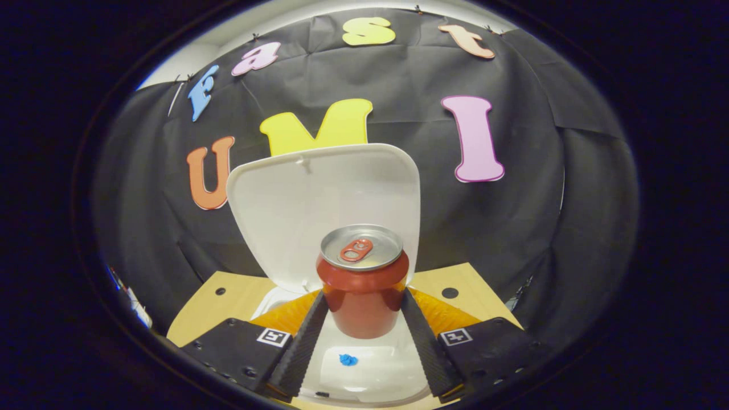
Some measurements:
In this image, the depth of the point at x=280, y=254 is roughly nineteen centimetres.
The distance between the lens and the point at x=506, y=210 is forty-eight centimetres.
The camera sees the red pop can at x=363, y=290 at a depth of ten centimetres.
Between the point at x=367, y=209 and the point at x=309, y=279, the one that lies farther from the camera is the point at x=309, y=279.
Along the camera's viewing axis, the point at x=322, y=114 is forty-four centimetres out.
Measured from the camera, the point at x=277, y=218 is seventeen centimetres away.
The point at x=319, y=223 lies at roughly seventeen centimetres from the camera.
